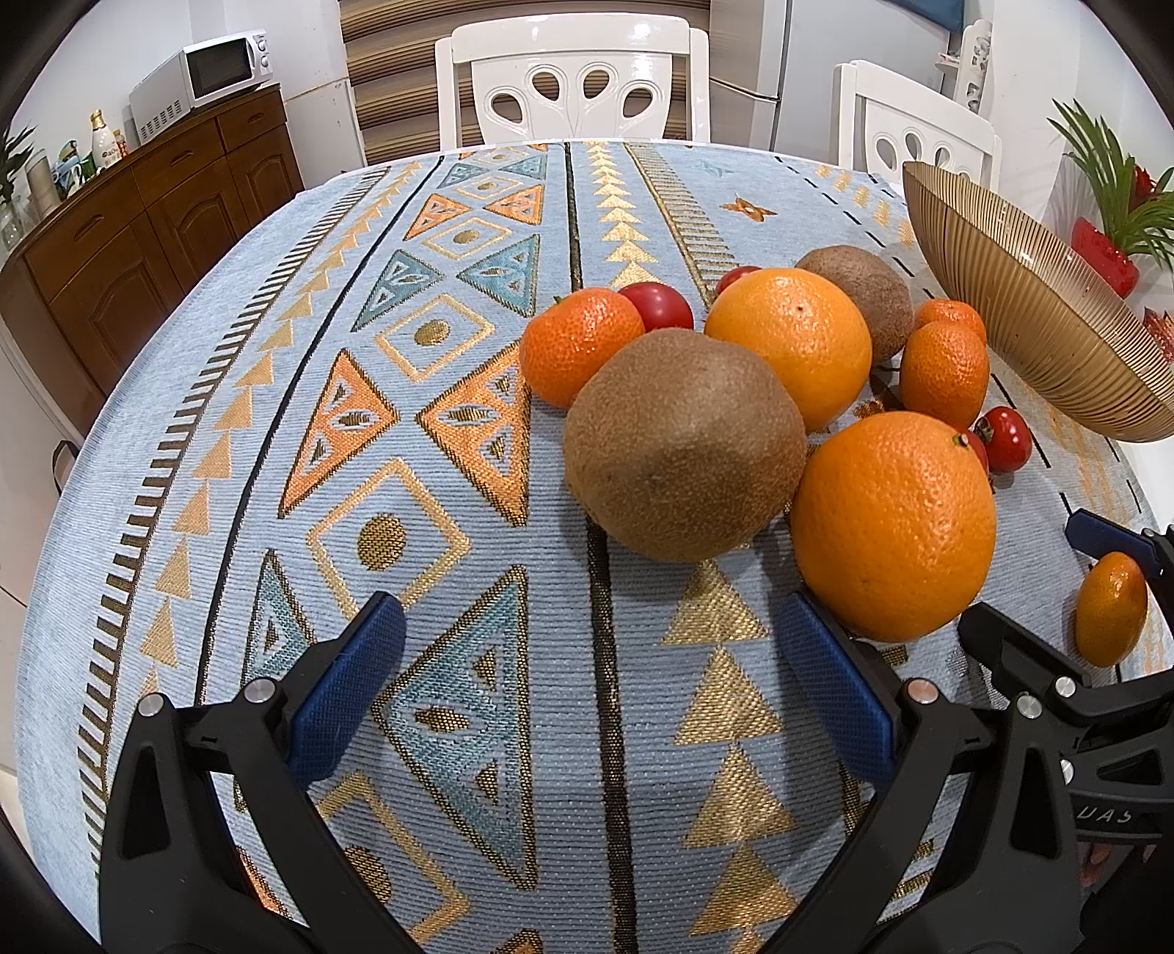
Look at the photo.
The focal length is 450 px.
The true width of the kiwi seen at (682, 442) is five centimetres.
